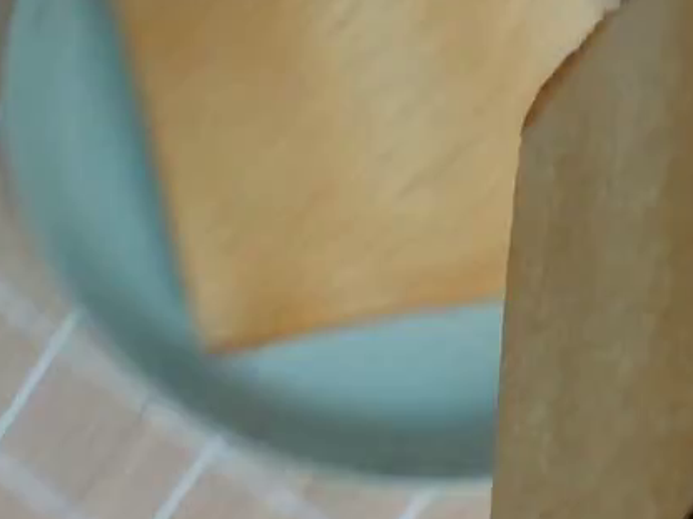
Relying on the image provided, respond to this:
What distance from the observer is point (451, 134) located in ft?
1.15

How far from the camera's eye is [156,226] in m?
0.38

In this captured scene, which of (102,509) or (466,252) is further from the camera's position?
(102,509)

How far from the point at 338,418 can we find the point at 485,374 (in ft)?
0.12

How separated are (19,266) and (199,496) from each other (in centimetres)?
7.6

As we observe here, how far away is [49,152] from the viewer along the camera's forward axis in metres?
0.38

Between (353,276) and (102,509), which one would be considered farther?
(102,509)

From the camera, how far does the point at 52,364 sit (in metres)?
0.39

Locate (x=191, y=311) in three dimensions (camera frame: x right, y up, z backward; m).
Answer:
(-0.039, -0.013, -0.376)

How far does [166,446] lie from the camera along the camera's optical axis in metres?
0.38

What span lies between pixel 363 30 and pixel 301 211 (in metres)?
0.04

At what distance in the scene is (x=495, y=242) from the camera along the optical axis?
13.66 inches

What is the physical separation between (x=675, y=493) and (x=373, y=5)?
0.827 feet

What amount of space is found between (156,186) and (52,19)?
0.165ft

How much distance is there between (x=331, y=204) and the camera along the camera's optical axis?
35.4 centimetres

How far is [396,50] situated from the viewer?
0.35 meters

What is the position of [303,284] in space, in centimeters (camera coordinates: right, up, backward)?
(-1.0, -0.6, -35.6)

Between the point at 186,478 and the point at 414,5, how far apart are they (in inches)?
5.11

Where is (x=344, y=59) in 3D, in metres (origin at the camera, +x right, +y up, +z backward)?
(0.000, 0.047, -0.355)

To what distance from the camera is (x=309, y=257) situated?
35.5 cm
